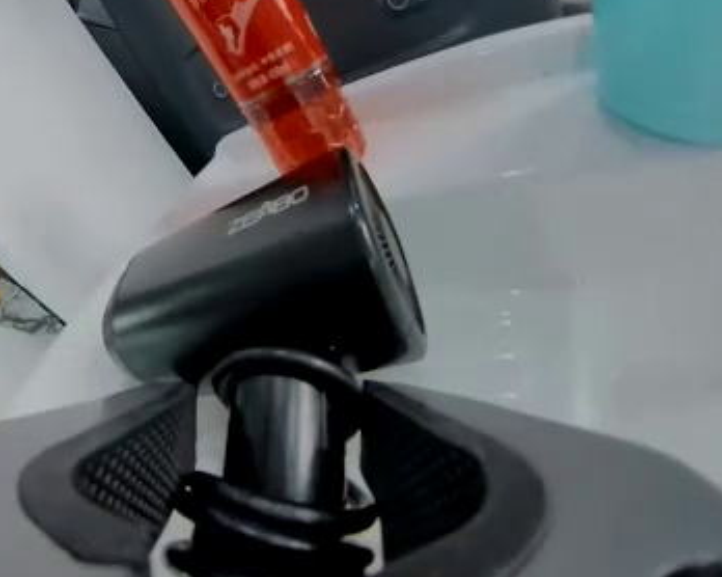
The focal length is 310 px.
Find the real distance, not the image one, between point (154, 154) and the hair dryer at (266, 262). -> 13.6 inches
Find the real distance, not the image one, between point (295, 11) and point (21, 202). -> 11.8 inches
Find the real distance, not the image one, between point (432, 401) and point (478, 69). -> 6.9 inches
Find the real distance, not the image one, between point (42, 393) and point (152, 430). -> 4.7 inches
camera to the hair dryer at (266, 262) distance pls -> 3.6 inches
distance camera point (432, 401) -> 3.8 inches
